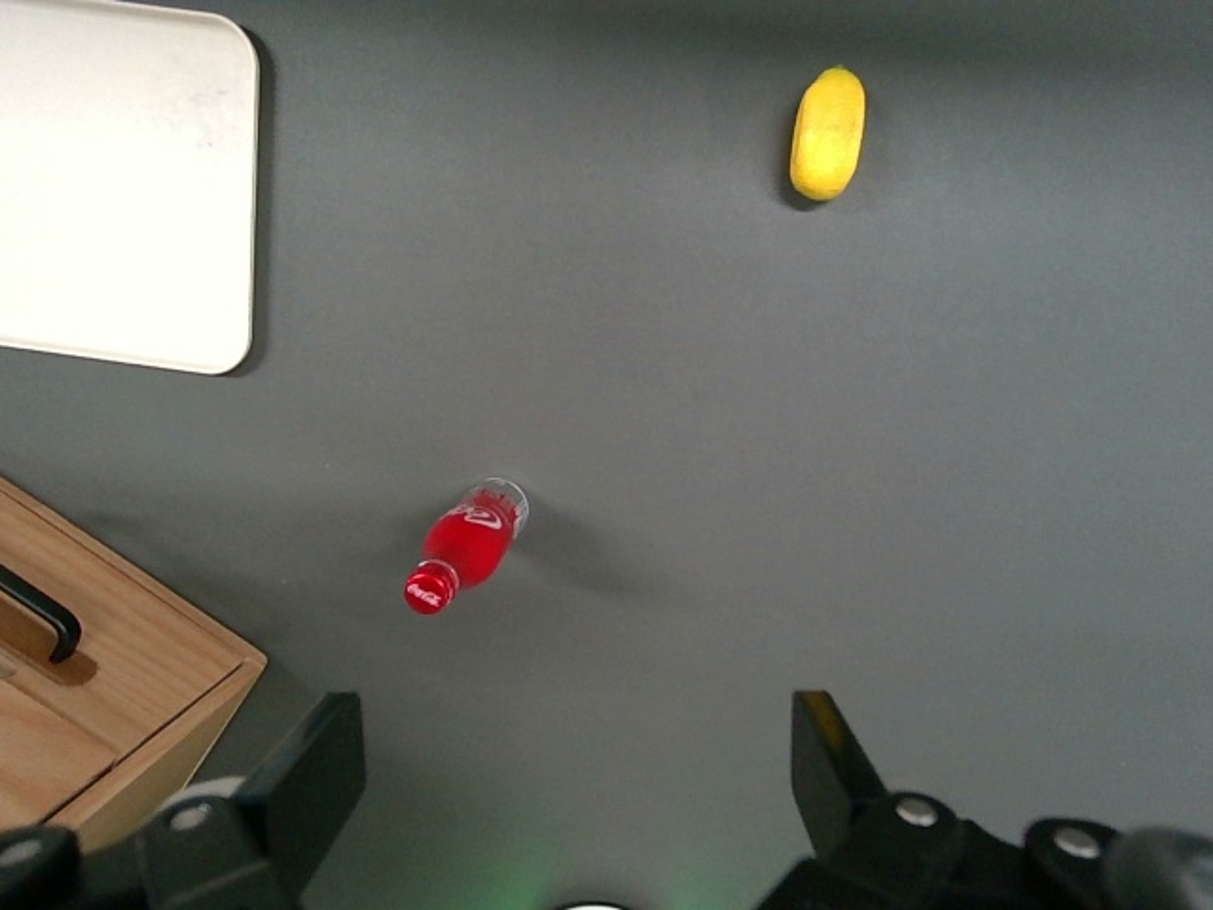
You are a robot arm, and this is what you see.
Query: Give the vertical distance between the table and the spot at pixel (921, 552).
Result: approx. 0.000 metres
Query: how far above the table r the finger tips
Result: approx. 0.446 metres
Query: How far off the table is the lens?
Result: approx. 0.586 metres
